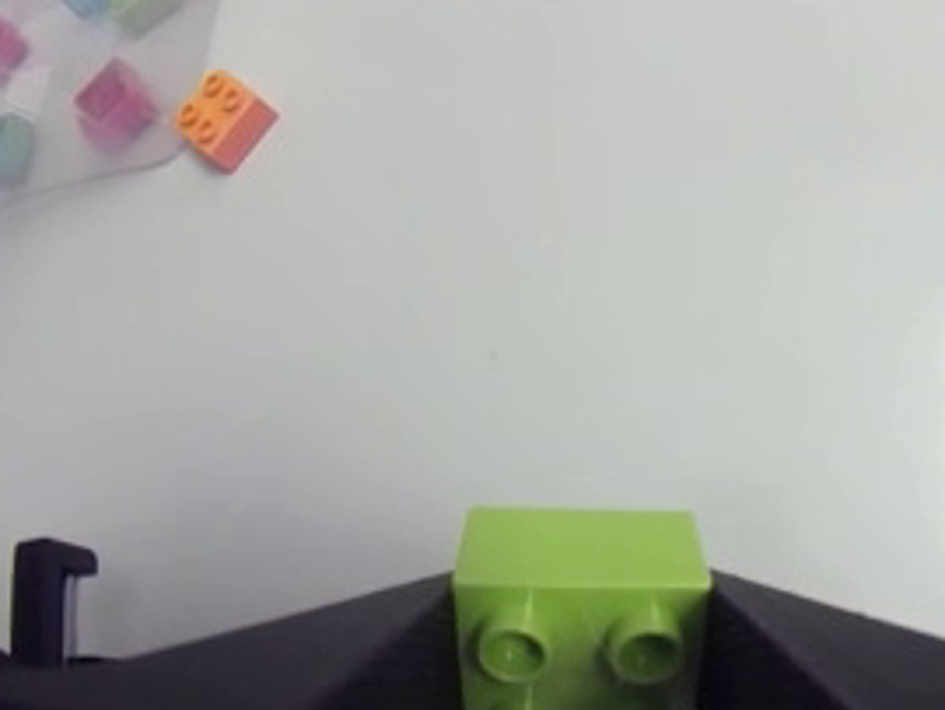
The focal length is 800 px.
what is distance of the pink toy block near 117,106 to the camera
27.4 cm

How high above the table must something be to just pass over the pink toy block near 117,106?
5.4 cm

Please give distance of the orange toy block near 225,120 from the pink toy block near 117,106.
5.0 cm

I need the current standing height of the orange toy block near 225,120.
2.3 cm

